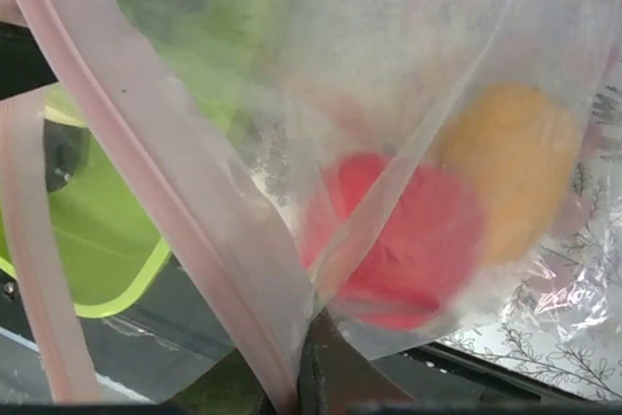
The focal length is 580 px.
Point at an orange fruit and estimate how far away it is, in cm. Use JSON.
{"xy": [509, 141], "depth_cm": 31.4}
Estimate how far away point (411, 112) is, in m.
0.332
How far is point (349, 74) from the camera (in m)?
0.341
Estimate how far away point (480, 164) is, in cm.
32.3
